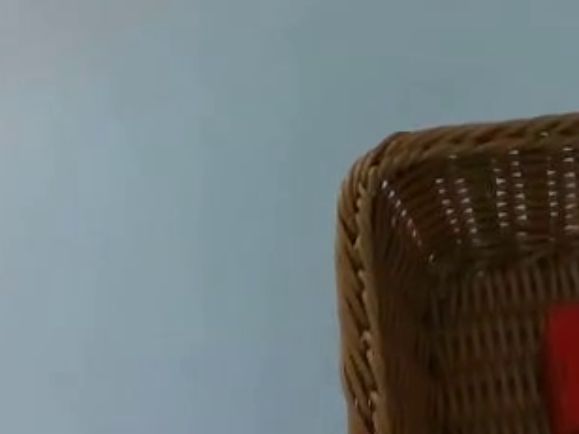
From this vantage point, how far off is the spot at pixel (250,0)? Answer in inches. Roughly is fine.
around 23 inches
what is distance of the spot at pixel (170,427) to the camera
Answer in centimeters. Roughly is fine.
around 47 centimeters
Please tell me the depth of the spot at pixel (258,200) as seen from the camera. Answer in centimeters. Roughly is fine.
around 52 centimeters
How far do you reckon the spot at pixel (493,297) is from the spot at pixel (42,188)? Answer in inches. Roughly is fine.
around 8 inches
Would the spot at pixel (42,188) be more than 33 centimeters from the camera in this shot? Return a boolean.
true
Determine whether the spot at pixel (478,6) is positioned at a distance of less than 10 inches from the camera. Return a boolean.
false
